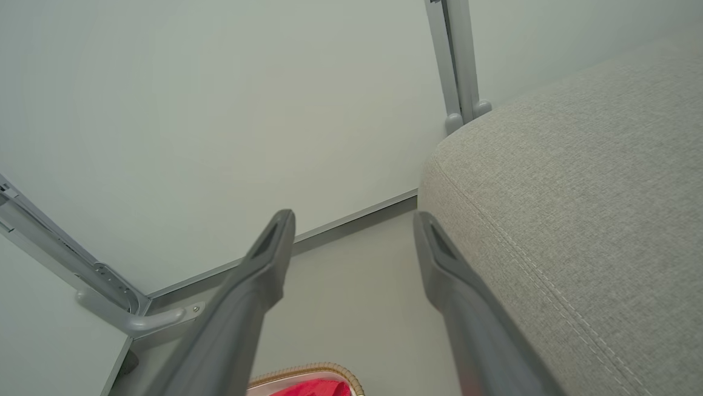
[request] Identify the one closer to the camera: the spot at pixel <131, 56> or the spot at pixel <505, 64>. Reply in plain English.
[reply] The spot at pixel <131, 56>, I think.
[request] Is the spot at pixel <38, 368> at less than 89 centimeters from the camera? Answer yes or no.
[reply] Yes
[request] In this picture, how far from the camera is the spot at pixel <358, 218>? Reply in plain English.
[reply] About 88.9 centimeters from the camera.
